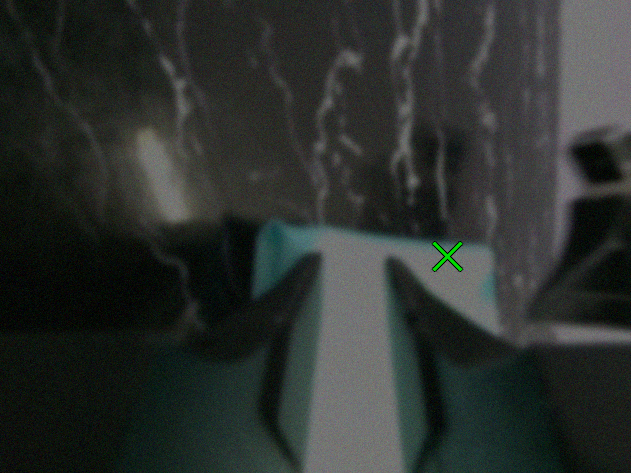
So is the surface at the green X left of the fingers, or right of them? Right
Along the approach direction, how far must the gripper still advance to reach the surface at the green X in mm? 65 mm
